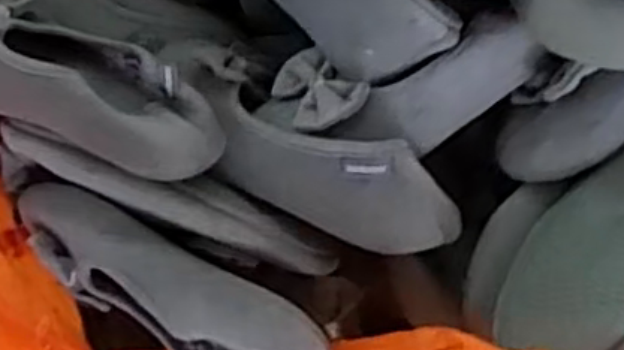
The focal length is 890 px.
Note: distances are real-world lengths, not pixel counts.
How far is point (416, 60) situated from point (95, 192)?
8.75 inches

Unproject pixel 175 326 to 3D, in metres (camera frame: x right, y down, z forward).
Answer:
(-0.081, 0.090, 0.531)

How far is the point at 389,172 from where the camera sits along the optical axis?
51.8 centimetres

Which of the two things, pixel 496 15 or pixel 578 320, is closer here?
pixel 578 320

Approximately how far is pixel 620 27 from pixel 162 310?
29.8 cm

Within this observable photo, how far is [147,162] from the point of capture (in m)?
0.531

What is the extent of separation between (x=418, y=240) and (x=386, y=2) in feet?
0.461

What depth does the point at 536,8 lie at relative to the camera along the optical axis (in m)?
0.518

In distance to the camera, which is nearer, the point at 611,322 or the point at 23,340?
the point at 611,322

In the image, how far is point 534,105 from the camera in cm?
56.9

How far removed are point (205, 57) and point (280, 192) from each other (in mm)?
104

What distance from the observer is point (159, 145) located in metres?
0.536

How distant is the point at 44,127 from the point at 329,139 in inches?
7.48

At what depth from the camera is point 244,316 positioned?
0.531 m

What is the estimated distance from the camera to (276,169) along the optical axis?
55.0 cm

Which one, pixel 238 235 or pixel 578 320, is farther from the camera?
pixel 238 235

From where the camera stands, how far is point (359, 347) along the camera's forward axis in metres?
0.551

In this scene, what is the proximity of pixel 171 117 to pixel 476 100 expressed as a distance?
187 mm

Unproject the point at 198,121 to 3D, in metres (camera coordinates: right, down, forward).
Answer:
(-0.070, -0.033, 0.547)

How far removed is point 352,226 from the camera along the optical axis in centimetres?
54.1

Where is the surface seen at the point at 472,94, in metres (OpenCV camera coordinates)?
(0.096, -0.049, 0.555)
